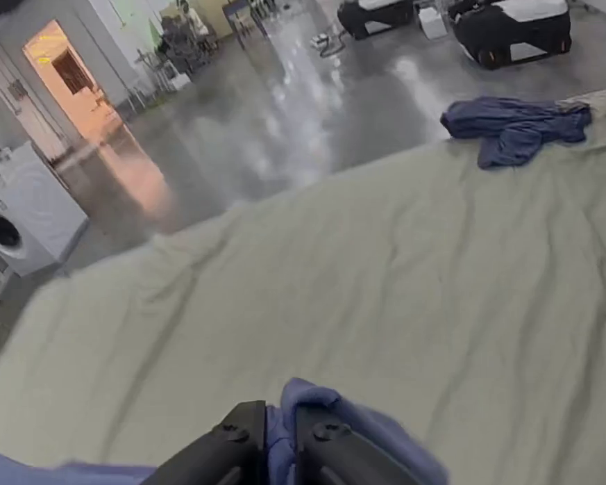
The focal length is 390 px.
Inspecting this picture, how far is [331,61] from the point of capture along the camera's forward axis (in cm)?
341.0

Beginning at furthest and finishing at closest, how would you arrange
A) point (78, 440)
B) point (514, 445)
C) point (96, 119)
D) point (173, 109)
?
1. point (96, 119)
2. point (173, 109)
3. point (78, 440)
4. point (514, 445)

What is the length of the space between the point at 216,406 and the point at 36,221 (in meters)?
2.709

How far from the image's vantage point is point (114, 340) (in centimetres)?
81.6

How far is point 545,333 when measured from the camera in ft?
1.415

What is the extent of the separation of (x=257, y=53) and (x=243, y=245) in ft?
17.072

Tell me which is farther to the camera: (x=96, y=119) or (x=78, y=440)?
(x=96, y=119)

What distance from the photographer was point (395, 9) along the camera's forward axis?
3.192 meters

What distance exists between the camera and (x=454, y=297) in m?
0.541

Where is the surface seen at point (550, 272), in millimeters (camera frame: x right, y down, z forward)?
(350, 41, 490)

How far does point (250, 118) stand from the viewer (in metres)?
3.177

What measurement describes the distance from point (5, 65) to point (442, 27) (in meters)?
7.629

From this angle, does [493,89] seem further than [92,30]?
No

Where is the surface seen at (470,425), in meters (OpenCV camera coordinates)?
(0.194, 0.207, 0.397)

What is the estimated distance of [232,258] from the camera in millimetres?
856

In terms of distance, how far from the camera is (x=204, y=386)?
609 mm

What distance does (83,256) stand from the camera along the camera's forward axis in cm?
261.0

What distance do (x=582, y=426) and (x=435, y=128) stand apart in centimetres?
172.6

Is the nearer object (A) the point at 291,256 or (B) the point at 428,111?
(A) the point at 291,256

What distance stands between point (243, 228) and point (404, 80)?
1995 mm

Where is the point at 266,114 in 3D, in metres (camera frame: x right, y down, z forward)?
(-0.282, -1.028, 3.054)

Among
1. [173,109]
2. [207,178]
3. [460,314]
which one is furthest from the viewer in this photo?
[173,109]

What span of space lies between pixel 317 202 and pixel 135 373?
1.732ft
